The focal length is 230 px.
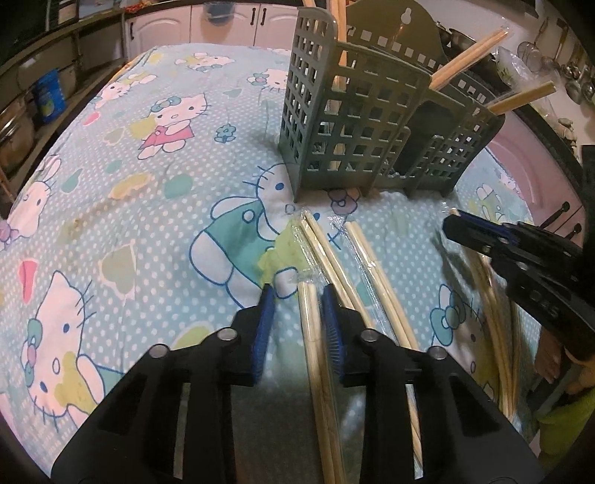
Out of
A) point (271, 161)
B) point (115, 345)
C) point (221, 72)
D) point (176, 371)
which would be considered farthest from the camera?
point (221, 72)

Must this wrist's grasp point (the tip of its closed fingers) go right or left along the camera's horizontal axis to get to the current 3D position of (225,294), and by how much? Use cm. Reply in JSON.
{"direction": "left", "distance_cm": 3.7}

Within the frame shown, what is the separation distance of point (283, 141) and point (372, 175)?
74 millimetres

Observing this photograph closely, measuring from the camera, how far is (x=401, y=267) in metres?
0.144

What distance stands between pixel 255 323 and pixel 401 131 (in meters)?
0.140

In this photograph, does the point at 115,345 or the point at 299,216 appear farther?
the point at 299,216

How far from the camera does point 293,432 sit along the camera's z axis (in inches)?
3.22

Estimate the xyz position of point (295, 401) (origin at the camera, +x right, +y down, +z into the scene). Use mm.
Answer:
(-1, 80, 91)

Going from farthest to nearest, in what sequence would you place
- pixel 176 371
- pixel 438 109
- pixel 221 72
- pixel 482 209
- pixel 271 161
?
pixel 221 72, pixel 482 209, pixel 271 161, pixel 438 109, pixel 176 371

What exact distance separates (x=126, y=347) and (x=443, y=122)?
0.242 metres

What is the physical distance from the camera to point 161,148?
0.519ft

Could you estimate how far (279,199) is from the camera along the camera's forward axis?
0.152m

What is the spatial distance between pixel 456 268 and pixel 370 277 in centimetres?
8.8

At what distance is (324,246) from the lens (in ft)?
0.458

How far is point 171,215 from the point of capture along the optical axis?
0.129 m

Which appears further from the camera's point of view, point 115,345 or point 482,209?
point 482,209

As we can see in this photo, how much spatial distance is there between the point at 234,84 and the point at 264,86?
40 millimetres

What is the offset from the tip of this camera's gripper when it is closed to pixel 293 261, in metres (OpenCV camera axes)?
(-0.002, -0.021, 0.000)

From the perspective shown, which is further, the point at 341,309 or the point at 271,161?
the point at 271,161

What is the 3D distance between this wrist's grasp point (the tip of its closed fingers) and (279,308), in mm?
18

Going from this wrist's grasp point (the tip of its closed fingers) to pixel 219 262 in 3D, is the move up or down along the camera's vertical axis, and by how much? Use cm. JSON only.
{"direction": "up", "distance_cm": 2.1}

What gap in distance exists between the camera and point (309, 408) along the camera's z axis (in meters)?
0.090

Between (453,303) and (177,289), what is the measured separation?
184 mm

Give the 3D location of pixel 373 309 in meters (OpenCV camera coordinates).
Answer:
(0.045, 0.042, 0.124)

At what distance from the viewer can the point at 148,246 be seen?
11.5 cm

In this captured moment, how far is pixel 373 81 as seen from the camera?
0.094 meters

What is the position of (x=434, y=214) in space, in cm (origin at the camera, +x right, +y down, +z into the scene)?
(12.6, -2.1, 18.2)
